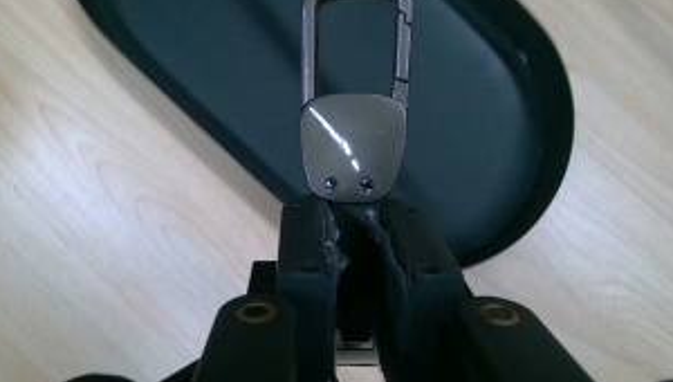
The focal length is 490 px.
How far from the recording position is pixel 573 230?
11.06 inches

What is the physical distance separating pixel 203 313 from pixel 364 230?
19.5 centimetres

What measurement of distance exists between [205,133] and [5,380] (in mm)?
178

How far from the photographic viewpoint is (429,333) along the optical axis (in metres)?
0.078

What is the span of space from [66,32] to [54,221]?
105 mm

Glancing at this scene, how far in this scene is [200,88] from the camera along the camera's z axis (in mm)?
269

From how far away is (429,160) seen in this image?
0.900 feet

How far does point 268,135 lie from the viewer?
27.0cm

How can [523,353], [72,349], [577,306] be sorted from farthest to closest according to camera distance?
[577,306] > [72,349] > [523,353]

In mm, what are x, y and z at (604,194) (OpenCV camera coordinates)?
(151, 2, 283)

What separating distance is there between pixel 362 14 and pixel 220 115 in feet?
0.313

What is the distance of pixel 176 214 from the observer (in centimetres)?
26.6

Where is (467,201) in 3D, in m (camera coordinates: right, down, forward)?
(0.072, 0.006, 0.274)

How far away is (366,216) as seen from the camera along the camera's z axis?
0.098 metres

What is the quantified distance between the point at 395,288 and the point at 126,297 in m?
0.226

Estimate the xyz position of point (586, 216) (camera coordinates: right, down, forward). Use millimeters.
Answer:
(141, 15, 282)

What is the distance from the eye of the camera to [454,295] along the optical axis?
7.7 cm

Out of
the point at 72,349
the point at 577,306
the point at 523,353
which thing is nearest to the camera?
the point at 523,353

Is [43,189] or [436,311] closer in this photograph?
[436,311]

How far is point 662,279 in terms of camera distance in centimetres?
28.3

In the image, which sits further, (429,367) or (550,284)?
(550,284)

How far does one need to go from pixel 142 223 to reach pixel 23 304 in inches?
3.18

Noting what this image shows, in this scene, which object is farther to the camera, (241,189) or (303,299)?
(241,189)
